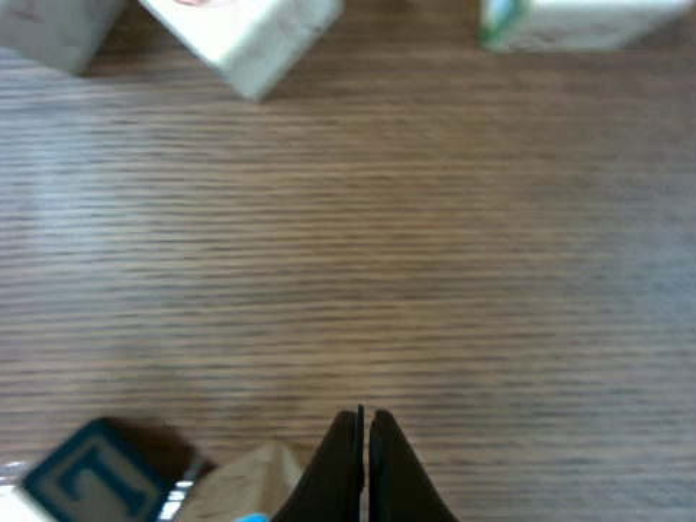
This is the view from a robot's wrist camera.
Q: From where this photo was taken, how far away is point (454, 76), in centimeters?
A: 11.1 centimeters.
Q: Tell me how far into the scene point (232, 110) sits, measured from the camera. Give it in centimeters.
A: The depth is 11.3 centimeters.
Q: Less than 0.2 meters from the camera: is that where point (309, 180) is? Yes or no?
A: yes
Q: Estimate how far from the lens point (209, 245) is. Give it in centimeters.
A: 11.7 centimeters, roughly.
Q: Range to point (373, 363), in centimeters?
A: Point (373, 363) sits about 12.0 centimeters away.
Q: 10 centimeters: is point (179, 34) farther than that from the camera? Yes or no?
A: no
